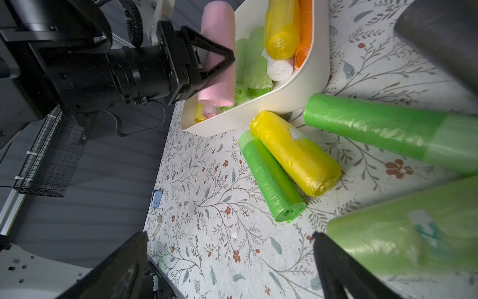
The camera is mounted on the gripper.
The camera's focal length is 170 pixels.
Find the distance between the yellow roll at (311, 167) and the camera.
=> about 0.191 m
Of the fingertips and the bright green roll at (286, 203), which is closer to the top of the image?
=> the bright green roll at (286, 203)
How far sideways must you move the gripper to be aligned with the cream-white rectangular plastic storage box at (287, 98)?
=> 0.077 m right
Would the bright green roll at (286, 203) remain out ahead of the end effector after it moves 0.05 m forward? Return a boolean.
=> true
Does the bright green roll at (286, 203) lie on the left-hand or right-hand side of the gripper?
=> right
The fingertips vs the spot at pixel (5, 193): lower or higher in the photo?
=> lower
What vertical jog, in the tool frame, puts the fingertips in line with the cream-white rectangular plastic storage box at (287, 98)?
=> 0.040 m up
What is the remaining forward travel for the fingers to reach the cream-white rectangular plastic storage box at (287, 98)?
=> about 0.176 m
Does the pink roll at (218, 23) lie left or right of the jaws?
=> left
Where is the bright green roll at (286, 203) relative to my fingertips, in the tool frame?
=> 0.066 m right, 0.063 m down, 0.093 m forward
